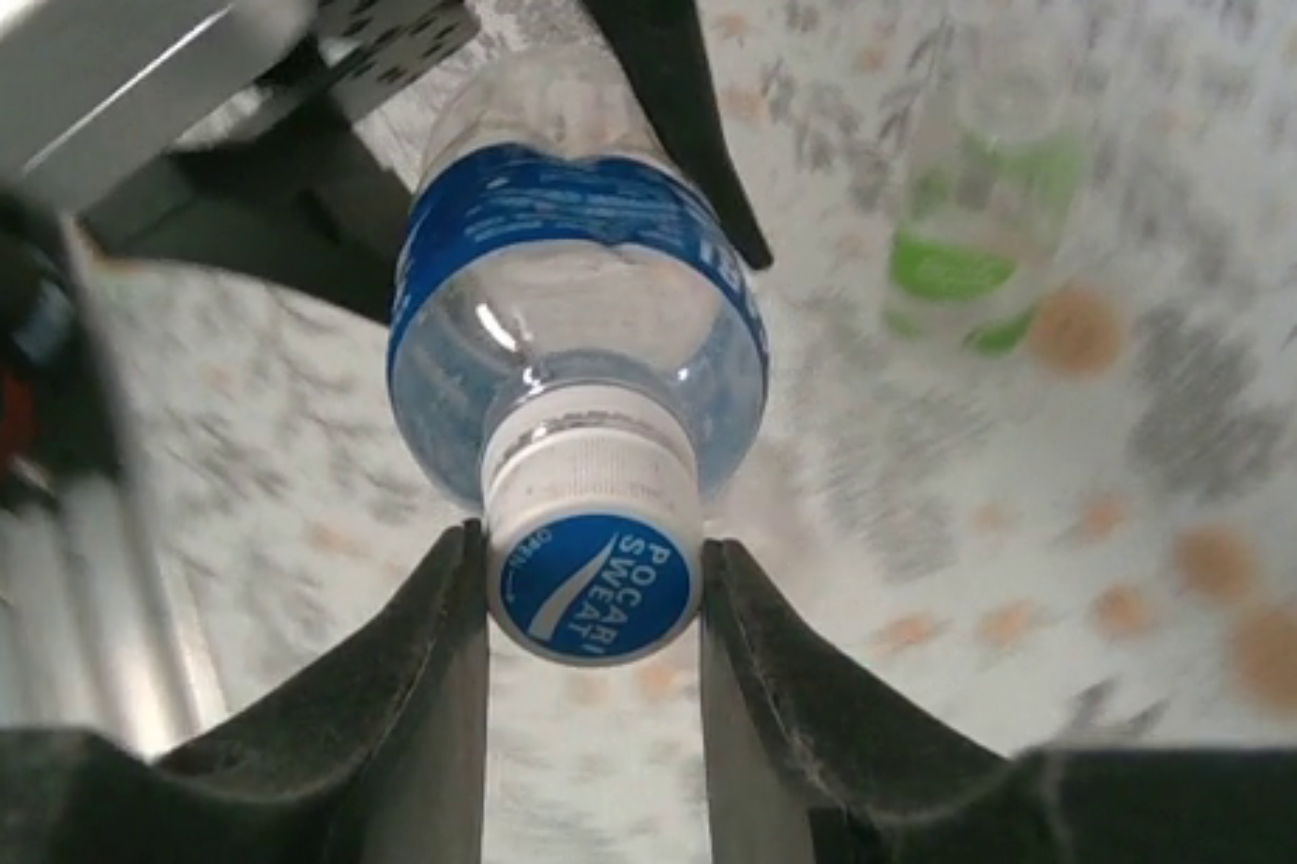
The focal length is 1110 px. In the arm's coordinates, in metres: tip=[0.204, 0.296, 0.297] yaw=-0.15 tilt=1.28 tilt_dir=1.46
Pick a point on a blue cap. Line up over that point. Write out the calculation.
Blue cap: at (592, 586)
Going straight down, the gripper lands at: (603, 557)
Gap right in the image: about 0.000 m
Gap up in the image: about -0.006 m
Image right, in the arm's axes = (cos(yaw), sin(yaw)) = (cos(-0.15), sin(-0.15)) = (0.989, -0.149)
Image up, in the arm's axes = (-sin(yaw), cos(yaw)) = (0.149, 0.989)
Move = gap right * image right + gap up * image up = 0.000 * (0.989, -0.149) + (-0.006) * (0.149, 0.989) = (-0.001, -0.006) m
New position = tip + move = (0.204, 0.296) + (-0.001, -0.006) = (0.203, 0.290) m
Length of the move = sqrt((-0.001)^2 + (-0.006)^2) = 0.006 m
Lined up before moving (within 0.02 m)? 0.006 < 0.02, so yes
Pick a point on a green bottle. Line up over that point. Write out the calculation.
Green bottle: at (980, 212)
Going straight down, the gripper lands at: (603, 557)
Gap right in the image: about 0.099 m
Gap up in the image: about 0.160 m
Image right, in the arm's axes = (cos(yaw), sin(yaw)) = (cos(-0.15), sin(-0.15)) = (0.989, -0.149)
Image up, in the arm's axes = (-sin(yaw), cos(yaw)) = (0.149, 0.989)
Move = gap right * image right + gap up * image up = 0.099 * (0.989, -0.149) + 0.160 * (0.149, 0.989) = (0.122, 0.143) m
New position = tip + move = (0.204, 0.296) + (0.122, 0.143) = (0.326, 0.439) m
Length of the move = sqrt(0.122^2 + 0.143^2) = 0.188 m
Lined up before moving (within 0.02 m)? 0.188 >= 0.02, so no
